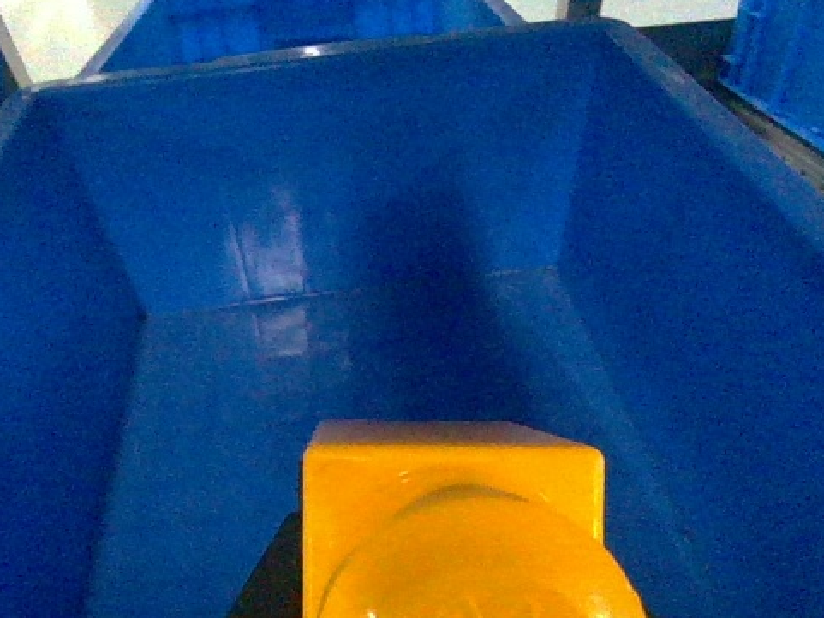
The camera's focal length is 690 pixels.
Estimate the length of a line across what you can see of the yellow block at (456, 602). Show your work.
True size ≈ 3.3 cm
Opposite edges: (304, 602), (638, 602)
Size in the image = 638 - 304 = 334 px
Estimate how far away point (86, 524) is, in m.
0.369
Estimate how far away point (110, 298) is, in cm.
45.2
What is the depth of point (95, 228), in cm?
44.2
